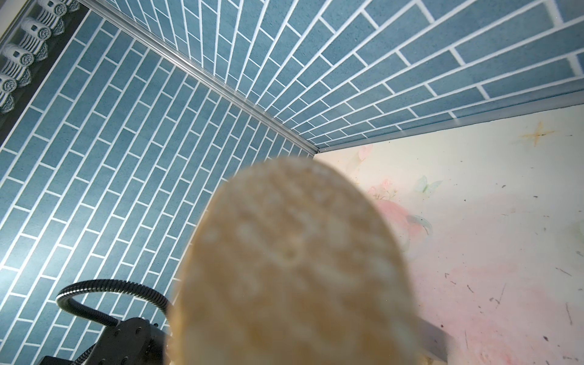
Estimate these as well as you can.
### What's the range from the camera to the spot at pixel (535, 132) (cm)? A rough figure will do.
The depth is 28 cm.

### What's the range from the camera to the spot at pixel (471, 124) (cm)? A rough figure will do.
The depth is 37 cm.

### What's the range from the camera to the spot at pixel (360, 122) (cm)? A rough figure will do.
The depth is 57 cm.

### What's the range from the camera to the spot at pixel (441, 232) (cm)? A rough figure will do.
The depth is 33 cm.

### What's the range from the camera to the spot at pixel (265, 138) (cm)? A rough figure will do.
The depth is 85 cm.

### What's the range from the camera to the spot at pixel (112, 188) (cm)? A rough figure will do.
The depth is 67 cm.

